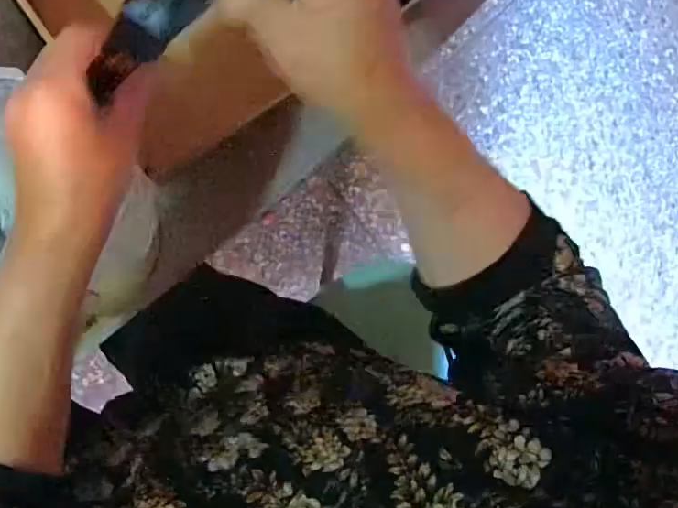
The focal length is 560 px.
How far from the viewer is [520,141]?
1.20 meters

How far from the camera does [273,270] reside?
1.02m

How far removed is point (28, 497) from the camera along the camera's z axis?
0.25 meters

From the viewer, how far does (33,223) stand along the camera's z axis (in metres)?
0.25

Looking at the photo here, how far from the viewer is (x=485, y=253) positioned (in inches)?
12.63

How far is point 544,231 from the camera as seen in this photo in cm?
34.5

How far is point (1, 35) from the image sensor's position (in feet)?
1.13

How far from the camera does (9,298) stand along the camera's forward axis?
244mm
